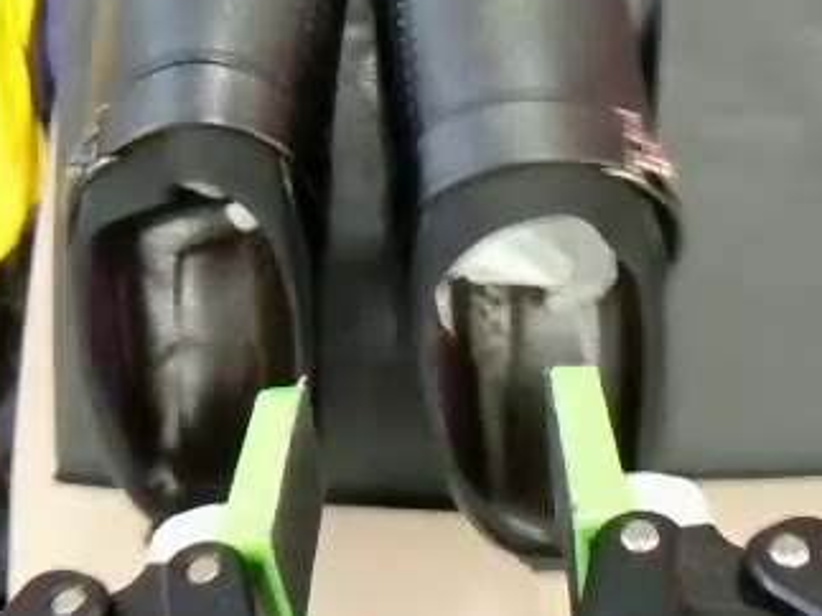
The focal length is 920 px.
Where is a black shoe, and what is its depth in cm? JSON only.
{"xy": [199, 164], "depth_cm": 23.1}
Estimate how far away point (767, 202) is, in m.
0.333
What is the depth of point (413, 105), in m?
0.264
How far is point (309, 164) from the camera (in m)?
0.260
